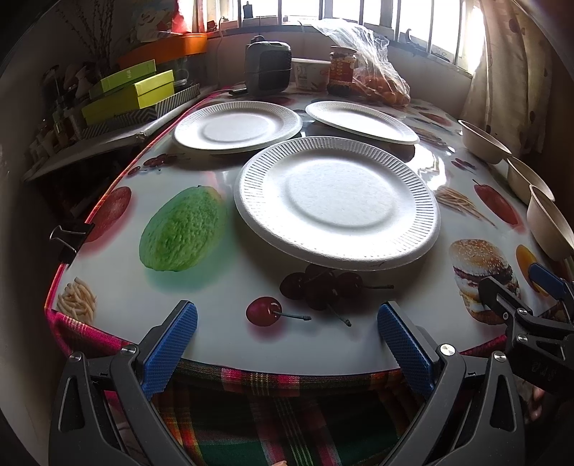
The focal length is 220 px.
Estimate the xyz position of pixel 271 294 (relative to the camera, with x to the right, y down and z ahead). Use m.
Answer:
(-0.008, 0.031, 0.123)

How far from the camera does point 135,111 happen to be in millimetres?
354

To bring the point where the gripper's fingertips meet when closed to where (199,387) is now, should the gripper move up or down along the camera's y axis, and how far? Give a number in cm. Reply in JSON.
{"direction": "down", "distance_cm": 4.5}

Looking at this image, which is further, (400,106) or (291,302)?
(400,106)

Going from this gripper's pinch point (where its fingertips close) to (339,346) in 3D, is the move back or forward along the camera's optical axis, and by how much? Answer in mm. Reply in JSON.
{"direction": "back", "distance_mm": 28}

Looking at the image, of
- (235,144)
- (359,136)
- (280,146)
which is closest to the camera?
(280,146)

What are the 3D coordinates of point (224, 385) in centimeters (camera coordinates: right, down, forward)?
(-3.1, 7.4, 9.2)

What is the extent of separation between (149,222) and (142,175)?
0.092 metres

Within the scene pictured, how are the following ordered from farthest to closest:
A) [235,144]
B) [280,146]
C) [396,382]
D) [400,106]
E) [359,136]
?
[400,106], [359,136], [235,144], [280,146], [396,382]

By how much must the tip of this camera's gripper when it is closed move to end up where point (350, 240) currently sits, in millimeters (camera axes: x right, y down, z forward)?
(44, -35, 13)

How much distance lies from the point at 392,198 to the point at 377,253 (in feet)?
0.262

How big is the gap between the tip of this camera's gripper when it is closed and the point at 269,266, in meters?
0.021

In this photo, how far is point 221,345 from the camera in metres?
0.102

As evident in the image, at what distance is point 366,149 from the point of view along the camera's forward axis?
21.9 centimetres

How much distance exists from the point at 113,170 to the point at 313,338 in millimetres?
935

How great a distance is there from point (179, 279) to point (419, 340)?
13.5 cm

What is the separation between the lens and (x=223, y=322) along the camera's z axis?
111 mm

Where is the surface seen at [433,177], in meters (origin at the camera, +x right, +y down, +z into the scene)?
(0.174, -0.074, 0.210)

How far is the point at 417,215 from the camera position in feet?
0.508

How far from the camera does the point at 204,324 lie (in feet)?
0.359

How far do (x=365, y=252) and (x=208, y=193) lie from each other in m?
0.138

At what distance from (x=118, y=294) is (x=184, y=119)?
264 millimetres

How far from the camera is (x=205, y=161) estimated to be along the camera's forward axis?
0.221m

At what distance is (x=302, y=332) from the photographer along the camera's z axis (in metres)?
0.108

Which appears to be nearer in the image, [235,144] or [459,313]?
[459,313]

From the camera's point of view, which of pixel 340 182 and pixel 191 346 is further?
pixel 340 182

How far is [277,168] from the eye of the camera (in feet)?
0.650
